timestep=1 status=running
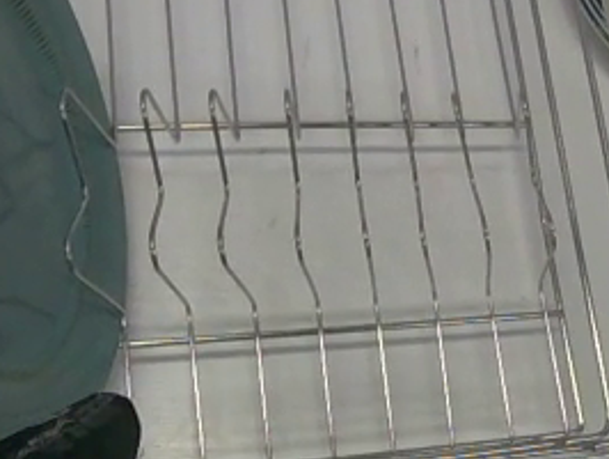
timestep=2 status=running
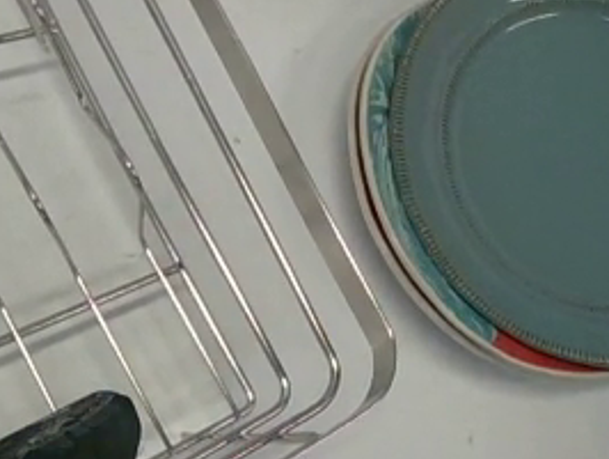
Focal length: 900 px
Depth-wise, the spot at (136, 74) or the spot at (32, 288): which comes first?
The spot at (32, 288).

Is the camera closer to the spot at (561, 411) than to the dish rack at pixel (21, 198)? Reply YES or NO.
NO.

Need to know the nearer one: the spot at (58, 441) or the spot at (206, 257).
The spot at (58, 441).

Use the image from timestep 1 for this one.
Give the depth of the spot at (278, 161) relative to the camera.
Roughly 48.8 cm.

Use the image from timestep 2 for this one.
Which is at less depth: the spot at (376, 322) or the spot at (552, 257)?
The spot at (376, 322).

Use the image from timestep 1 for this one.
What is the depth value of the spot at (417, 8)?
Roughly 53.6 cm.

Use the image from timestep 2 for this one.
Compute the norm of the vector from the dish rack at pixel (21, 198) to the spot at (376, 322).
Roughly 16.1 cm.

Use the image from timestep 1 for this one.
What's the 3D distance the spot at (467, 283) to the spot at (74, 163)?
Roughly 20.8 cm.

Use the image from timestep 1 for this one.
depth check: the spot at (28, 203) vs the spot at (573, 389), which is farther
The spot at (573, 389).

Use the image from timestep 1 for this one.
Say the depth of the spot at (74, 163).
Roughly 41.7 cm.

